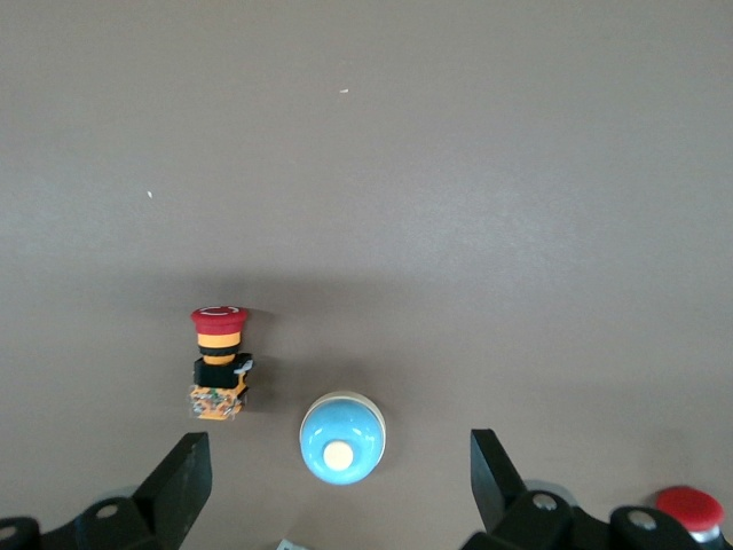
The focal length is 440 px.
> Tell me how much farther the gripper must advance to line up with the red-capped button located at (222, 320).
About 14.5 cm.
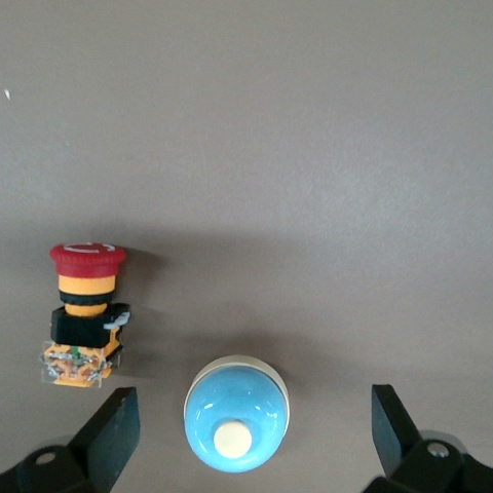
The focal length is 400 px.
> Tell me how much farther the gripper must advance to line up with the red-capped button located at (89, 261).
About 5.3 cm.
